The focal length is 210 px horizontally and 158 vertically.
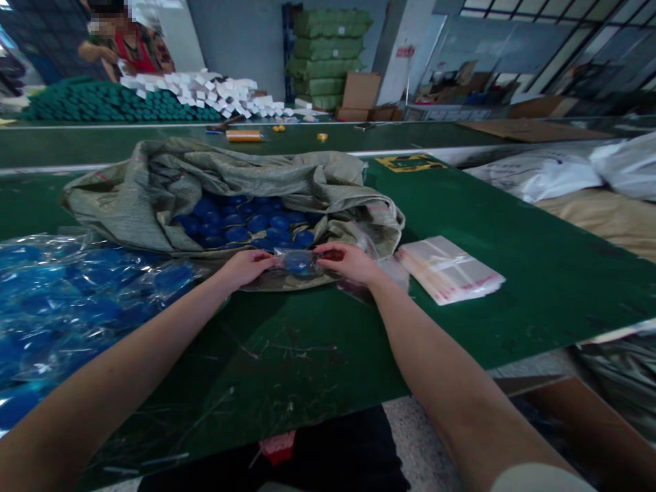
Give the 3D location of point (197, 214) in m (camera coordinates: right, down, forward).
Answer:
(-0.310, -0.100, 0.476)

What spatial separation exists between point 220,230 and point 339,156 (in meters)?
0.525

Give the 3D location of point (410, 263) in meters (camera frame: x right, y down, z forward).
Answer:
(0.168, 0.050, 0.458)

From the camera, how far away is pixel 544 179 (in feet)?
3.003

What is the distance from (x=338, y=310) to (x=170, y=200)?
0.440 metres

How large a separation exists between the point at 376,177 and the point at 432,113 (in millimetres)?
1654

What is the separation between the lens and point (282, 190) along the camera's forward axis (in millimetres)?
545

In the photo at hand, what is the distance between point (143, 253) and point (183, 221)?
0.370 feet

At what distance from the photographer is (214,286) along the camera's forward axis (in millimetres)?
304

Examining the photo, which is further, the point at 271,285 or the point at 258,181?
the point at 258,181

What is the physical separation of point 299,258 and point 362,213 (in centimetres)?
21.9

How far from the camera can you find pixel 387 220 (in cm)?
45.4

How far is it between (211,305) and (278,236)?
0.768 feet

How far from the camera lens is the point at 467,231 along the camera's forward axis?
60.6 cm

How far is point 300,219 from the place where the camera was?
52.9 cm

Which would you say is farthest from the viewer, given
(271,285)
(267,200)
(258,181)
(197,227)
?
(267,200)

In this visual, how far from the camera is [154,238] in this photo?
13.98 inches

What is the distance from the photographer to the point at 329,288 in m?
0.408

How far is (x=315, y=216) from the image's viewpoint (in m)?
0.533

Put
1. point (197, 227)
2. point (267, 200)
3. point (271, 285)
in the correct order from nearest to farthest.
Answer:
point (271, 285) → point (197, 227) → point (267, 200)

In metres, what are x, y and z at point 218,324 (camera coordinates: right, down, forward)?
(-0.179, 0.170, 0.329)

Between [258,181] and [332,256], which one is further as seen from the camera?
[258,181]
